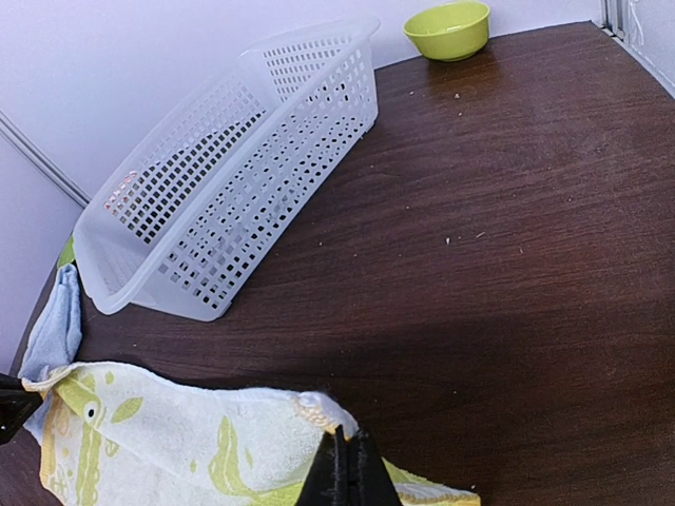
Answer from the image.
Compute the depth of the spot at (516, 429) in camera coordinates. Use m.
0.156 metres.

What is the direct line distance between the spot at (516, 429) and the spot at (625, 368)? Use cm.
7.0 centimetres.

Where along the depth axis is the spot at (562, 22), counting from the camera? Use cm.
36.4 centimetres.

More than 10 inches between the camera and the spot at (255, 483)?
No.

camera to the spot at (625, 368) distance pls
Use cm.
14.3 centimetres.

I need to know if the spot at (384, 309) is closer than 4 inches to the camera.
No.

